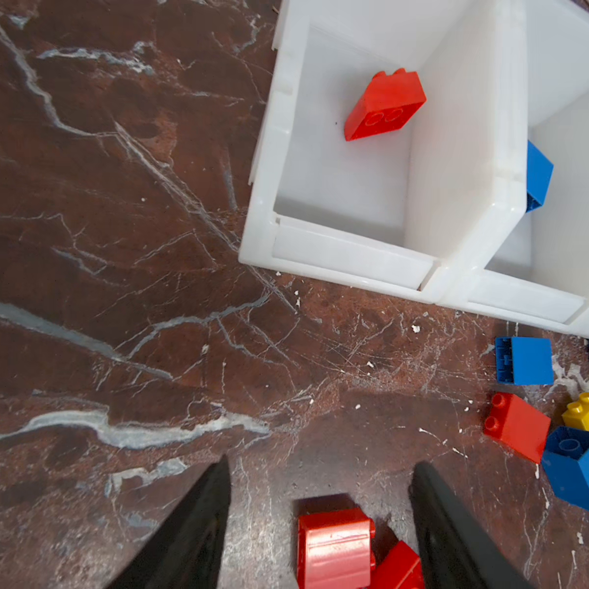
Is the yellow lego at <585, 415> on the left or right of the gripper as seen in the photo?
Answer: Looks like right.
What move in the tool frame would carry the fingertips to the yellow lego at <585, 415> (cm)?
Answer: It's 20.4 cm right, 10.3 cm down and 12.2 cm forward in the gripper's frame.
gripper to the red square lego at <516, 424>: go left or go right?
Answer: The answer is right.
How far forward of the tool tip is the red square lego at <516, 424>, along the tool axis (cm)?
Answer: Something like 10.3 cm.
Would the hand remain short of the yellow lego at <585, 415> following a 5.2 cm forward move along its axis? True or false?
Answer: true
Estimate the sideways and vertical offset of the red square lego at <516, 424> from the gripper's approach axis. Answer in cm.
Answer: You'd move 13.8 cm right and 9.1 cm down.
